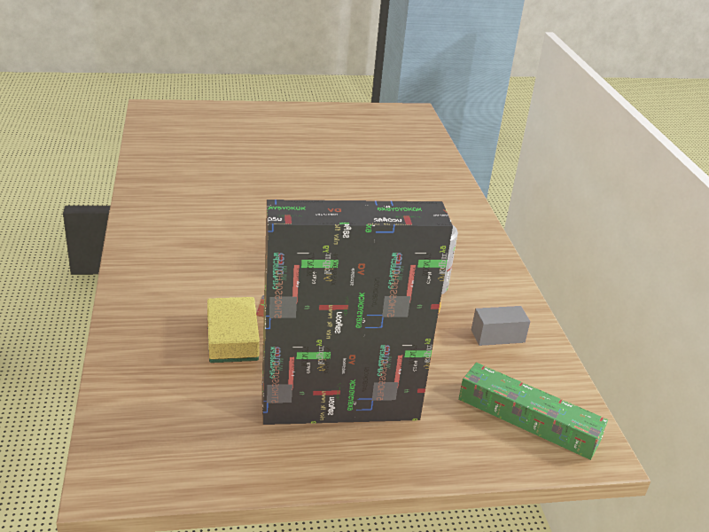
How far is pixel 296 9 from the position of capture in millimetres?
4164

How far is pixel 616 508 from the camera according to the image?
1668mm

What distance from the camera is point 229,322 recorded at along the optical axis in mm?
1176

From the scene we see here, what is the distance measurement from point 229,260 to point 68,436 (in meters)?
1.012

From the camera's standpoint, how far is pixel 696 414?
138.7 cm

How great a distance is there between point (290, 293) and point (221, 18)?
345.8cm

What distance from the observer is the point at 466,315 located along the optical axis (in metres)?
1.298

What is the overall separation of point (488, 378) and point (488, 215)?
52.3 centimetres

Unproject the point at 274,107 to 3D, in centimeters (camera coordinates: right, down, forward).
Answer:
(-18.5, -36.4, 191.3)

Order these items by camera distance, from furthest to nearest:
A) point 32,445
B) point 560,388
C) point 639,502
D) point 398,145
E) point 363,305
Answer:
point 32,445
point 398,145
point 639,502
point 560,388
point 363,305

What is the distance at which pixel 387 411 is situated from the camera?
3.533 feet

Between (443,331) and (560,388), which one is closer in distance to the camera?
(560,388)

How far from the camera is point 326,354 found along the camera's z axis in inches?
39.79

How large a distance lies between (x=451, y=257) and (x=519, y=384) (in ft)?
0.871

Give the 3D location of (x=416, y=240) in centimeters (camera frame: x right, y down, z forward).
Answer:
(6.9, -2.8, 93.4)

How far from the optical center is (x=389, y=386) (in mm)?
1052

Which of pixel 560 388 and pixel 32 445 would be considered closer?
pixel 560 388
